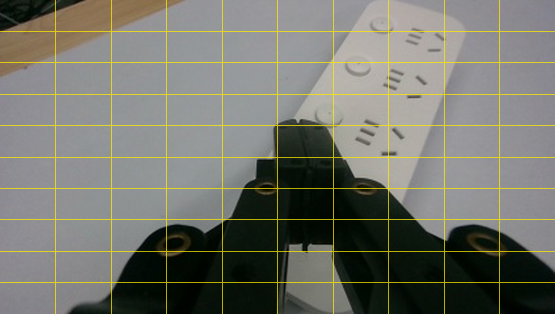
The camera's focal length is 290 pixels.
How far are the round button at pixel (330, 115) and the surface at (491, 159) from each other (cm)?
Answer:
10.8 cm
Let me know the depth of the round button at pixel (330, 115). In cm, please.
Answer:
15.5 cm
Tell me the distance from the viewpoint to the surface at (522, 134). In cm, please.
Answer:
18.2 cm
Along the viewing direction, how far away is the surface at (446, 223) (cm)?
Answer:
15.6 cm
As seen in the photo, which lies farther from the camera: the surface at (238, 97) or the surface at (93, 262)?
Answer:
The surface at (238, 97)
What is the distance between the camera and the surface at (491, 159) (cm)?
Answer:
17.4 cm
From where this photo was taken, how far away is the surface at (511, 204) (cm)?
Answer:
16.0 cm
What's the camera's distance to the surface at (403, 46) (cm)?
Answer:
17.9 cm
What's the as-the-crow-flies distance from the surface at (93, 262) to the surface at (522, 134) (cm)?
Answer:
27.0 cm
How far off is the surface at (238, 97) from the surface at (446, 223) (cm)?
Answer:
15.4 cm
